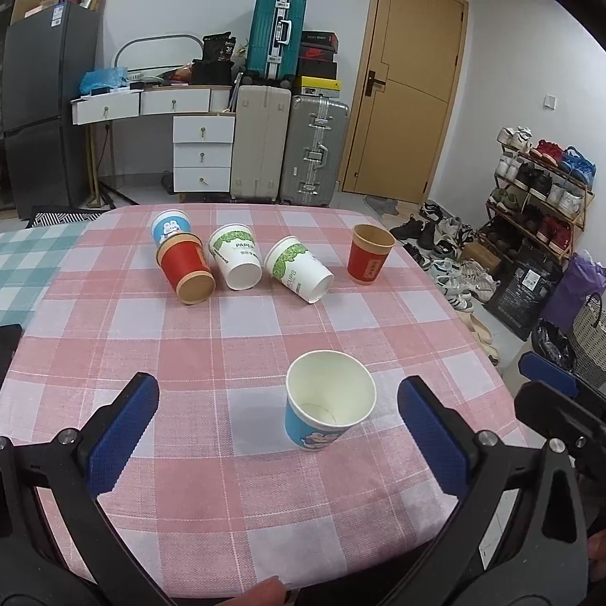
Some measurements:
Prompt: Looking at the picture, what's the actual width of the upright red cup seen at (369,254)? (in cm) Format: JSON
Response: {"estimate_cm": 6.0}

Prompt: Could you estimate how far the upright red cup seen at (369,254) is from the camera? (in cm) Format: JSON
Response: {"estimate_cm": 42.8}

Prompt: Camera-to-blue cup seen at (327,406) range? (in cm) Format: JSON
Response: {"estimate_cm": 28.3}

